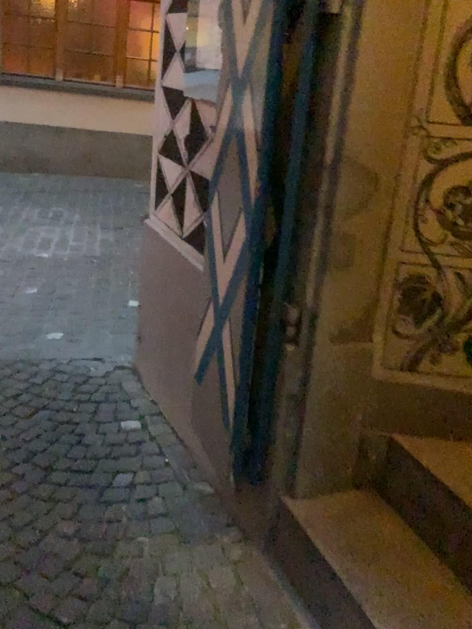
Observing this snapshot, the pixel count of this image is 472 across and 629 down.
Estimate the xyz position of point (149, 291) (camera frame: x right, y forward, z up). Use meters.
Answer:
(-0.38, 2.86, 0.10)

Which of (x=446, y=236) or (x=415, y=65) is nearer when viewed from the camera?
(x=415, y=65)

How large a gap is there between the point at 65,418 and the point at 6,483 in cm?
47

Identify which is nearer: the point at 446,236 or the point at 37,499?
the point at 446,236

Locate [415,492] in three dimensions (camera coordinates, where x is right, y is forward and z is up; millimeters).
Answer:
(470, 1745, -466)

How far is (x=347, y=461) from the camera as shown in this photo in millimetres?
1868

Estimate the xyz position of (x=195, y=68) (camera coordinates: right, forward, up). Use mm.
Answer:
(-139, 2256, 855)

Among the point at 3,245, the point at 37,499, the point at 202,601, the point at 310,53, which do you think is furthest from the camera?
the point at 3,245

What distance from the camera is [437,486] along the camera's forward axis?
167 cm

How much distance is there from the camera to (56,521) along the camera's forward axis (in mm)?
2025

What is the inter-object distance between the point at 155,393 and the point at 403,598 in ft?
4.85

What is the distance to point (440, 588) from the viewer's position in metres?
1.56

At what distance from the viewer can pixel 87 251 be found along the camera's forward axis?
488cm

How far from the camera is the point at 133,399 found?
2801 millimetres

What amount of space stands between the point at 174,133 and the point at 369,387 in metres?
1.34

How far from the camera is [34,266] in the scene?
4484 mm

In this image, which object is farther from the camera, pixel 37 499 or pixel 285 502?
pixel 37 499

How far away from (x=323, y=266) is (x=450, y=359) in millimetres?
445

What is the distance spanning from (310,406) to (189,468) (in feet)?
2.40

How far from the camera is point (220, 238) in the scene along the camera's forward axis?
5.93ft

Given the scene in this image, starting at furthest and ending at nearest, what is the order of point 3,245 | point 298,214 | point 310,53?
point 3,245
point 298,214
point 310,53

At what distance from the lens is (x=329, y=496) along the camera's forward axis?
1.87 metres

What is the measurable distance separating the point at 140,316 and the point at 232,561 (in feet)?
4.40
